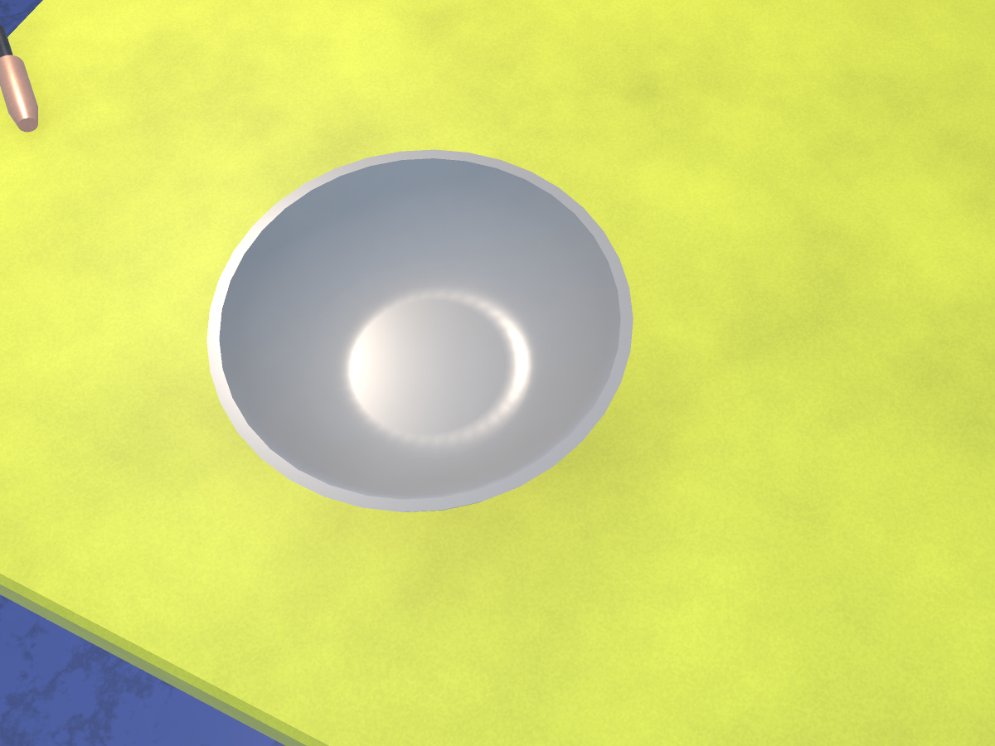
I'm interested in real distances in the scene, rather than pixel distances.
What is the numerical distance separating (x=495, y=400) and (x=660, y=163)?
0.09 m

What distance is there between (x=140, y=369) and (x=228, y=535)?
56mm

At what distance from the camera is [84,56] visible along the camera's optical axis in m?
0.36

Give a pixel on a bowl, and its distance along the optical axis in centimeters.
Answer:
[419,331], 29.9 centimeters

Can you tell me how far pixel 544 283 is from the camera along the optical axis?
297 millimetres

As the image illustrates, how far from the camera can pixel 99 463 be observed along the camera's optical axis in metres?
0.29

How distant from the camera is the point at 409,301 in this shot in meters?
0.30

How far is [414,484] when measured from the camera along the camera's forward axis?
270mm

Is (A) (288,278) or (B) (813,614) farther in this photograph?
(A) (288,278)

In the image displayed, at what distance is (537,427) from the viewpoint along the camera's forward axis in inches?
10.94

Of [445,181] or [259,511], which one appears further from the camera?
[445,181]

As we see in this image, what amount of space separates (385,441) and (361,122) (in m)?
0.11

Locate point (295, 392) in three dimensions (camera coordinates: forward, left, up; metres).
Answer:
(0.285, 0.052, -0.005)

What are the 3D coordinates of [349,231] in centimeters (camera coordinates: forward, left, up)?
(30.2, 4.0, 3.8)

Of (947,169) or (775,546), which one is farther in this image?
(947,169)

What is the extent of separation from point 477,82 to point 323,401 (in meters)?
0.12

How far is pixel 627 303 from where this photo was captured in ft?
0.89

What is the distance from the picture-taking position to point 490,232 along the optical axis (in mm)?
303
